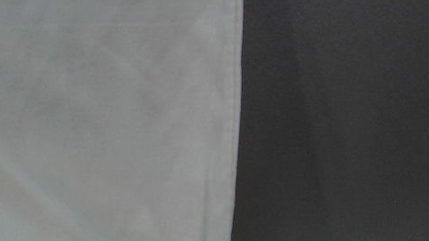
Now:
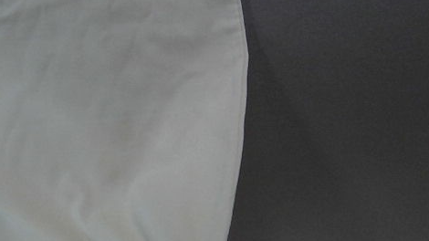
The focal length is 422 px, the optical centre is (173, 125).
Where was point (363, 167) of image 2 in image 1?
[381, 109]
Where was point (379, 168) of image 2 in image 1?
[400, 111]
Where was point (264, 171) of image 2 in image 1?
[253, 107]
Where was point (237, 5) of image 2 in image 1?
out of view
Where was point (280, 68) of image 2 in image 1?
out of view
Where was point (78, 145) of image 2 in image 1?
[6, 57]
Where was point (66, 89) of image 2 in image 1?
out of view
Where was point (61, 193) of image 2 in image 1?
out of view
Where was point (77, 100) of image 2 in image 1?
out of view
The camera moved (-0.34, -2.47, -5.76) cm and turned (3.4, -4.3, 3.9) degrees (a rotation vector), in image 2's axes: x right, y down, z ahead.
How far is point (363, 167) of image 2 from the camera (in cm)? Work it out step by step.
Same point in image 1: (381, 109)
Lens distortion: small
Without the rotation = (381, 109) rotated by (-3.4, 4.3, -3.9) degrees = (421, 118)
Disparity in x = 421 − 363 = 58 px
Pixels from centre = 421 − 173 = 248 px
Depth = (focal length × move right − pixels from centre × move ahead) ÷ disparity = (422 × (-0.34) − 248 × (-5.76)) ÷ 58 = (-143.48 − (-1428.48)) ÷ 58 = 1285 ÷ 58 = 22.2 cm
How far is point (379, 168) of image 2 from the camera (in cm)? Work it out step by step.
Same point in image 1: (400, 111)
Lens distortion: small
Without the rotation = (400, 111) rotated by (-3.4, 4.3, -3.9) degrees = (442, 119)
Disparity in x = 442 − 379 = 63 px
Pixels from centre = 442 − 173 = 269 px
Depth = (focal length × move right − pixels from centre × move ahead) ÷ disparity = (422 × (-0.34) − 269 × (-5.76)) ÷ 63 = (-143.48 − (-1549.44)) ÷ 63 = 1405.96 ÷ 63 = 22.3 cm
